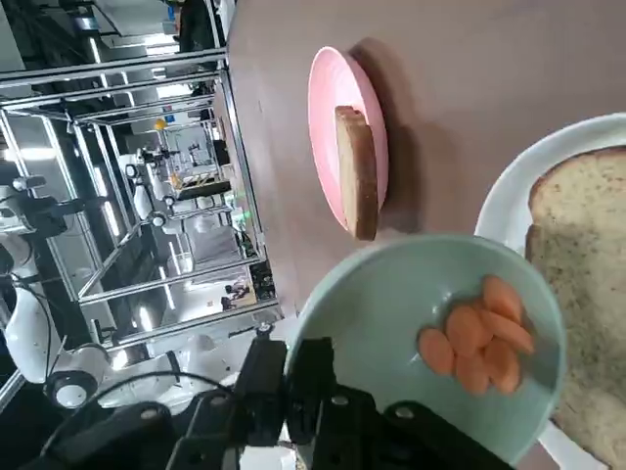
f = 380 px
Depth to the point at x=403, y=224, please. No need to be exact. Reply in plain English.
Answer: From the viewpoint of this photo, the point at x=403, y=224 is 14 inches away.
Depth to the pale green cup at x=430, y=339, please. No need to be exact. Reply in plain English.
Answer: From the viewpoint of this photo, the pale green cup at x=430, y=339 is 7 inches away.
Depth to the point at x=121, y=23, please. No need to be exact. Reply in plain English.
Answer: From the viewpoint of this photo, the point at x=121, y=23 is 245 inches away.
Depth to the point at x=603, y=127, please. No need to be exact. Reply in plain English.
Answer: From the viewpoint of this photo, the point at x=603, y=127 is 5 inches away.
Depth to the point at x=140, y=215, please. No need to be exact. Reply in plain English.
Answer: From the viewpoint of this photo, the point at x=140, y=215 is 122 inches away.
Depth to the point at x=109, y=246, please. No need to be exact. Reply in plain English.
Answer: From the viewpoint of this photo, the point at x=109, y=246 is 161 inches away.
